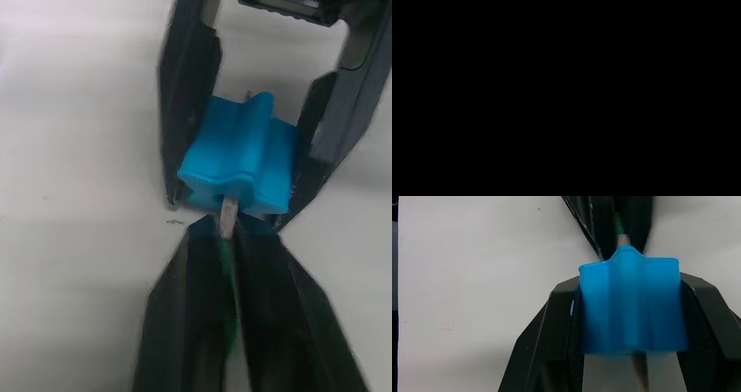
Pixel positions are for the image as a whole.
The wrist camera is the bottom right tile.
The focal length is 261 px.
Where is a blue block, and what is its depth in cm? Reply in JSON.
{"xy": [632, 306], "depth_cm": 7.2}
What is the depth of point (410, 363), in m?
0.09
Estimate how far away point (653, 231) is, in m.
0.11
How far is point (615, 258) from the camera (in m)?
0.08
